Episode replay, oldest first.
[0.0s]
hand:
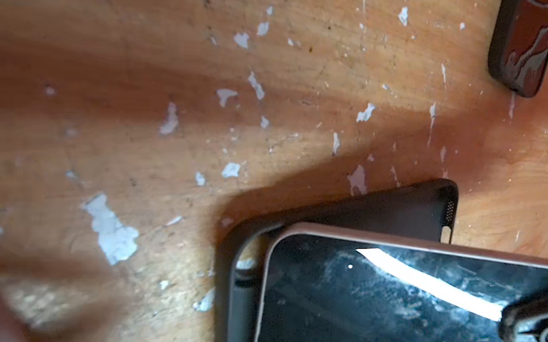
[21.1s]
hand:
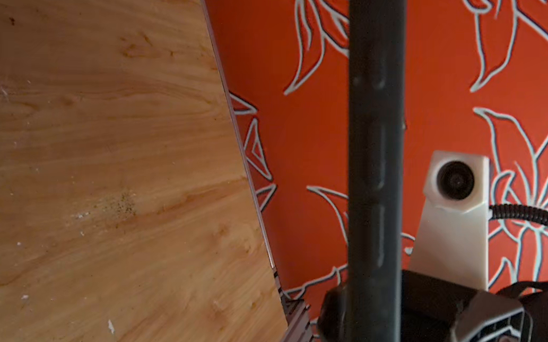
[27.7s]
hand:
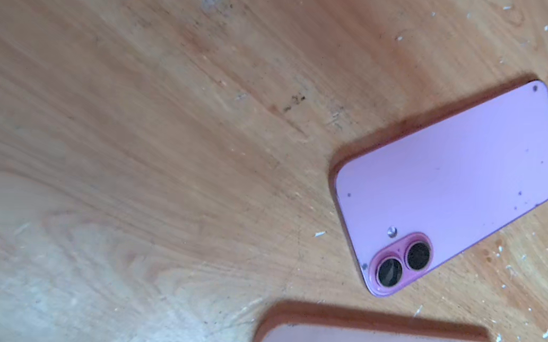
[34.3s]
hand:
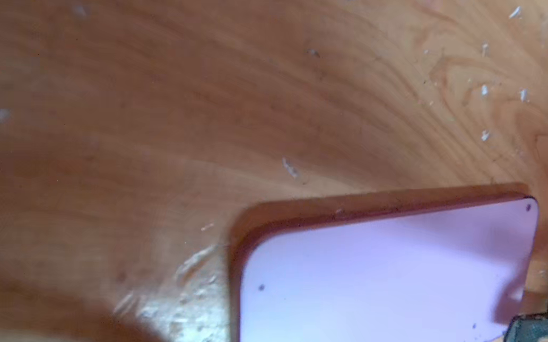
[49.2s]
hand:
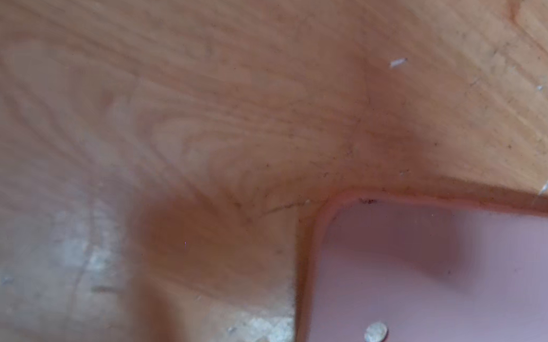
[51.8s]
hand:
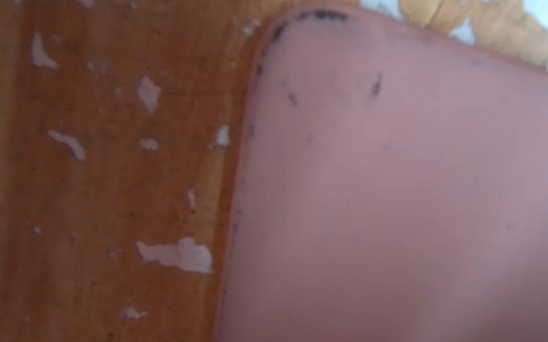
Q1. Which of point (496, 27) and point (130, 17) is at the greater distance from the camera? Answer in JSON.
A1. {"result": "point (130, 17)"}

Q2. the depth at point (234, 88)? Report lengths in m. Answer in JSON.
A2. {"result_m": 0.079}

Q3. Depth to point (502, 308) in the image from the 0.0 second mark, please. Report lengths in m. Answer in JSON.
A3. {"result_m": 0.125}

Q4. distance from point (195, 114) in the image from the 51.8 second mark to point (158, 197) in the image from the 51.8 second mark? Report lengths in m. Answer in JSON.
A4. {"result_m": 0.023}

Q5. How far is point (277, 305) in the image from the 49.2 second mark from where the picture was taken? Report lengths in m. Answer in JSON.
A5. {"result_m": 0.117}

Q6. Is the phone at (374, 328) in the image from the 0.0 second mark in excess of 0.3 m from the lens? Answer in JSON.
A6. {"result": false}

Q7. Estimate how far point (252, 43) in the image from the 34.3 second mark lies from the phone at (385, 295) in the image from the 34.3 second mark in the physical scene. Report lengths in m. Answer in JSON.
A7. {"result_m": 0.088}

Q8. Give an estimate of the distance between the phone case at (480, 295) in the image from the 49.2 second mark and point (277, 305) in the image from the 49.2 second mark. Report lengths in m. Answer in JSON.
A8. {"result_m": 0.070}

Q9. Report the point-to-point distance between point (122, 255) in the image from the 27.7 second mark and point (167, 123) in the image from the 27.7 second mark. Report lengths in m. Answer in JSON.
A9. {"result_m": 0.053}

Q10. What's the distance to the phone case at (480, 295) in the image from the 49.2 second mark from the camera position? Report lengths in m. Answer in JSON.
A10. {"result_m": 0.111}

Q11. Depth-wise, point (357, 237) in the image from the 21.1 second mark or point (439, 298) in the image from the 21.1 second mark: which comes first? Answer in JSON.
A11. {"result": "point (357, 237) in the image from the 21.1 second mark"}

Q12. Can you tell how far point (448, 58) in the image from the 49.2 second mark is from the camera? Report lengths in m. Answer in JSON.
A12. {"result_m": 0.108}

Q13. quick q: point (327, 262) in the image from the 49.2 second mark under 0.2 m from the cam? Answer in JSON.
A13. {"result": true}

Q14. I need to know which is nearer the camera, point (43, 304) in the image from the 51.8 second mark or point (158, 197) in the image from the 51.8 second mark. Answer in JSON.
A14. {"result": "point (158, 197) in the image from the 51.8 second mark"}

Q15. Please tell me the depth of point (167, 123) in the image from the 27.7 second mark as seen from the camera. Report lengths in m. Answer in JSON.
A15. {"result_m": 0.162}

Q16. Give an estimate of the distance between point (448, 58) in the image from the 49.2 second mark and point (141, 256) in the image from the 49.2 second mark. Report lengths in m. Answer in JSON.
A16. {"result_m": 0.108}

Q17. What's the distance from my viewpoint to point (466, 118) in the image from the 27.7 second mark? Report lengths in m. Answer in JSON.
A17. {"result_m": 0.178}

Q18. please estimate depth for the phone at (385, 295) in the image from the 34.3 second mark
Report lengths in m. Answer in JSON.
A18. {"result_m": 0.122}

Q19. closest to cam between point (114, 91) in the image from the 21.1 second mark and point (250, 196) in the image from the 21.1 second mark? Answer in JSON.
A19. {"result": "point (114, 91) in the image from the 21.1 second mark"}

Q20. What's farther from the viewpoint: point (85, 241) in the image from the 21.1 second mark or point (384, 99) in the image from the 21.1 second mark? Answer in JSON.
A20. {"result": "point (85, 241) in the image from the 21.1 second mark"}

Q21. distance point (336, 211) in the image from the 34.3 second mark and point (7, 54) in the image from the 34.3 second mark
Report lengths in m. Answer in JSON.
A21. {"result_m": 0.083}

